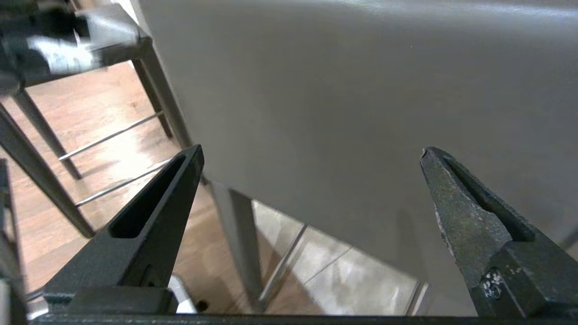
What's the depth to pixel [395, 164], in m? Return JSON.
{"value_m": 0.210}
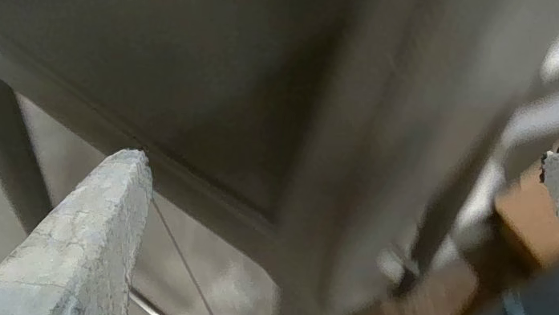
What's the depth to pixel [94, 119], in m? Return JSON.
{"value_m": 0.334}
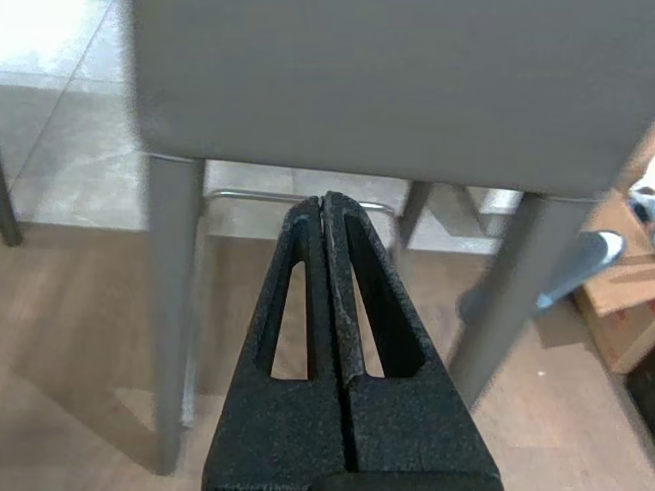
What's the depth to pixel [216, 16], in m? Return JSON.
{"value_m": 0.326}
